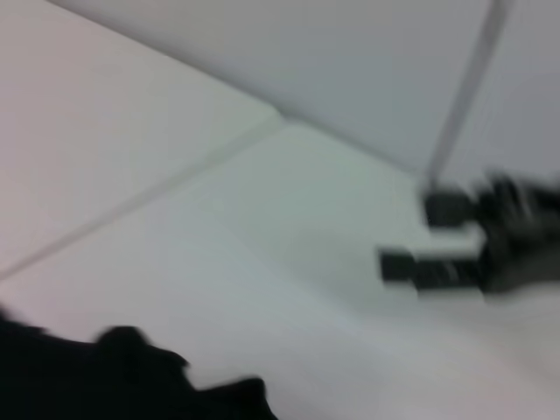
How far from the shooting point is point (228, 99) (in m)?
0.734

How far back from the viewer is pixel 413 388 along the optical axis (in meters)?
0.400

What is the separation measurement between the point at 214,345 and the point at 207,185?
20.8cm

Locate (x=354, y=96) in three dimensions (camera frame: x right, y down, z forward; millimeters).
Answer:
(105, -153, 696)

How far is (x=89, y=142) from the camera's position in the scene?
0.548 m

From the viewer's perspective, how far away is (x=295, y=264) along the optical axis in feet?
1.576

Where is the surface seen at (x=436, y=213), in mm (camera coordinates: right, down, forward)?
(106, -1, 350)

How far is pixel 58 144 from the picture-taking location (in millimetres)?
527

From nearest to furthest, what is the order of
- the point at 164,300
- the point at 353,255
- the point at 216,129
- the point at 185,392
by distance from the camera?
1. the point at 185,392
2. the point at 164,300
3. the point at 353,255
4. the point at 216,129

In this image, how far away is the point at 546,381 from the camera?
44.8cm

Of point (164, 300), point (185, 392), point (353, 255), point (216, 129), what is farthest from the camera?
point (216, 129)

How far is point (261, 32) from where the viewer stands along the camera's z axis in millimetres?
730

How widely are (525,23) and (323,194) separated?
10.93 inches

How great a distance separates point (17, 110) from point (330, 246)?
0.352 metres

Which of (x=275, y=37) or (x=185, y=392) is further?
(x=275, y=37)

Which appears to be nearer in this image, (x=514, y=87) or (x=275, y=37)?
(x=514, y=87)

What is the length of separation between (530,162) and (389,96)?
181 millimetres

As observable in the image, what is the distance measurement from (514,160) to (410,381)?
341mm

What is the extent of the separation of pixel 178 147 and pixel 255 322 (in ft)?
0.843

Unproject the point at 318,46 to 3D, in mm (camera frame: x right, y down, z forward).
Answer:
(58, -217, 695)

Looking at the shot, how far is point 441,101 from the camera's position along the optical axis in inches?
25.26

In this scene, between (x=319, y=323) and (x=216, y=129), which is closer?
(x=319, y=323)

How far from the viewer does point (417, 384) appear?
40.5 centimetres
